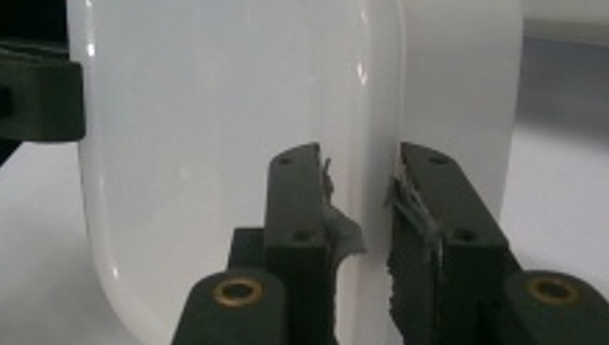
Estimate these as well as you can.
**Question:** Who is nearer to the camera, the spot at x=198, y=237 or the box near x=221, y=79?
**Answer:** box near x=221, y=79

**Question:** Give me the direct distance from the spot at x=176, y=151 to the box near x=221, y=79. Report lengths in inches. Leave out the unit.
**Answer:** 1.3

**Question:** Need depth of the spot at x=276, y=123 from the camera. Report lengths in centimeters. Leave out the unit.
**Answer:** 12.8

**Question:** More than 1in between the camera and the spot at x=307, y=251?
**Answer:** yep

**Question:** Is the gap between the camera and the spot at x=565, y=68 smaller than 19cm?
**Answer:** nope

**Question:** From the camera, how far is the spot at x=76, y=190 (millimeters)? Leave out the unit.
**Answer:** 405

